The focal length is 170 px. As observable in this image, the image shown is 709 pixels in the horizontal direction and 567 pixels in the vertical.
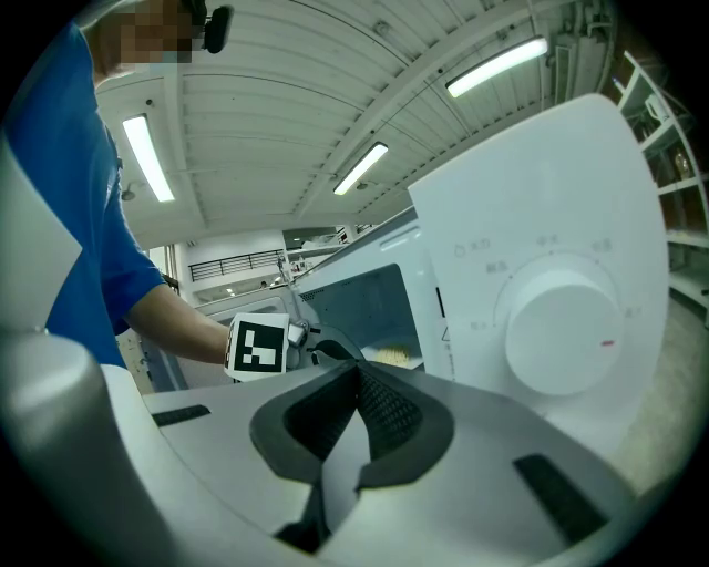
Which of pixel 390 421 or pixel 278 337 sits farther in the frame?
pixel 278 337

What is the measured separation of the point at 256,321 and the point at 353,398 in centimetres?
13.0

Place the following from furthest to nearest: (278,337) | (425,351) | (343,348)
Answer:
(343,348)
(278,337)
(425,351)

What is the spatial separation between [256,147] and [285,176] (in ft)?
2.439

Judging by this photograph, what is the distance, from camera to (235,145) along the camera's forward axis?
138.9 cm

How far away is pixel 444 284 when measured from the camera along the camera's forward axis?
0.070 m

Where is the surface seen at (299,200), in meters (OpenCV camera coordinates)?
(-1.150, -1.612, 3.160)

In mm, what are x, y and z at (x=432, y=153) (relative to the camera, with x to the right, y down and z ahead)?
(1409, -2310, 2475)

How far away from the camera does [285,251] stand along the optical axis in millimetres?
2906

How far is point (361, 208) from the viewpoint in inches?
160.81

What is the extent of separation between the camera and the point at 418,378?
0.255 feet

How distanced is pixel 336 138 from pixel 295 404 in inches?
103.93

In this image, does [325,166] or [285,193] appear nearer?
[325,166]

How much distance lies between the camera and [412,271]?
11.9cm

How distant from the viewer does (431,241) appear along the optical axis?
0.231 feet

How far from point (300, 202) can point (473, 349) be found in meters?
3.711

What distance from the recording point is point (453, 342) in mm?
72
